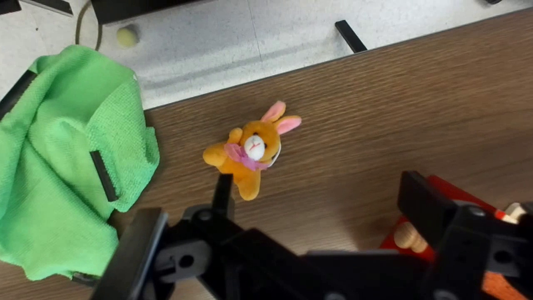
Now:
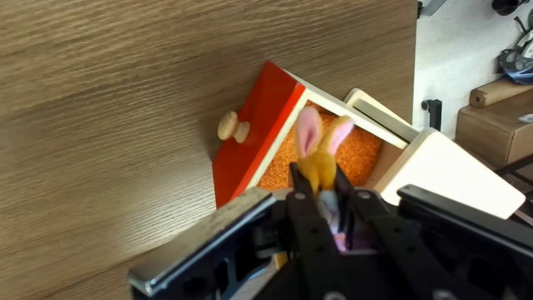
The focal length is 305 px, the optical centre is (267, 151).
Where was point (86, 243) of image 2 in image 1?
out of view
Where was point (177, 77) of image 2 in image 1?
[351, 185]
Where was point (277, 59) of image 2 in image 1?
[440, 173]
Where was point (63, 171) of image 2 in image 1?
hidden
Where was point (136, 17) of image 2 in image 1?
[329, 139]
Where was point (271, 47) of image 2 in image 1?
[435, 163]
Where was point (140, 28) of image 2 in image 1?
[331, 147]
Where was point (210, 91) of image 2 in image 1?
[376, 198]
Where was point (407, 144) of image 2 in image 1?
out of view
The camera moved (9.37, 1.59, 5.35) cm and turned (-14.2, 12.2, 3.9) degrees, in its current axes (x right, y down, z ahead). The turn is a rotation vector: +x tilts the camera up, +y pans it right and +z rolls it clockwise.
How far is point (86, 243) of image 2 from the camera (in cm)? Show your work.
Match in image 1: out of view, so can't triangulate
Estimated depth ≈ 32.0 cm
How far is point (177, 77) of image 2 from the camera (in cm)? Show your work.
Match in image 1: (351, 185)
Lens distortion: small
Corrected for the turn = (351, 185) rotated by (14.2, -12.2, -3.9) degrees = (284, 105)
Shift in x = 284 − 177 = 107 px
Pixels from centre = 284 − 267 = 17 px
Depth = (focal length × move right − pixels from centre × move ahead) / shift = (305 × 9.37 − 17 × 5.35) / 107 = (2857.85 − 90.95) / 107 = 2766.9 / 107 = 25.9 cm
